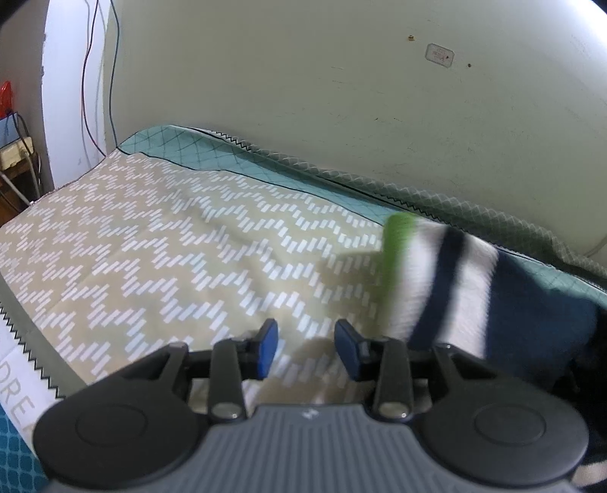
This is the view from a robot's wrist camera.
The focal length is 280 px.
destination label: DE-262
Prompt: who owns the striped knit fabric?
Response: can't tell from a photo

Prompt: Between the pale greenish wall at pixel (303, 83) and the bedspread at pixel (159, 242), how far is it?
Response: 0.264 m

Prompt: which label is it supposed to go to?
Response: It should go to DE-262.

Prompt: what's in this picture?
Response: A black gripper with blue fingertips in front of a beige and white patterned surface, with a striped knit cloth on the right and a pale wall behind.

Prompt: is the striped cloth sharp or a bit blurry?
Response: a bit blurry

